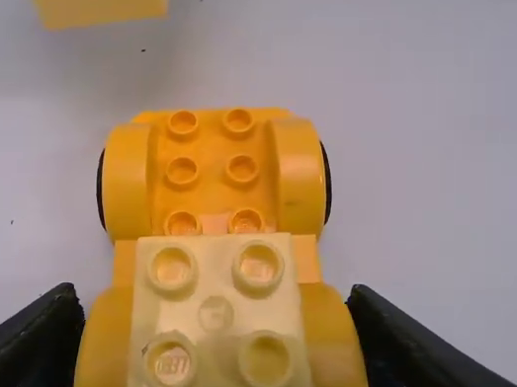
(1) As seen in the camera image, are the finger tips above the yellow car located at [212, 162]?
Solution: No.
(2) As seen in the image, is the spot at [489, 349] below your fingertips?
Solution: Yes.
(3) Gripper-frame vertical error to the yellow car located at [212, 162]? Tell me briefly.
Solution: Shift 2.8 cm up.
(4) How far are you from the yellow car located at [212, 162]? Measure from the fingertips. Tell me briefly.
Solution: 3.7 cm away.
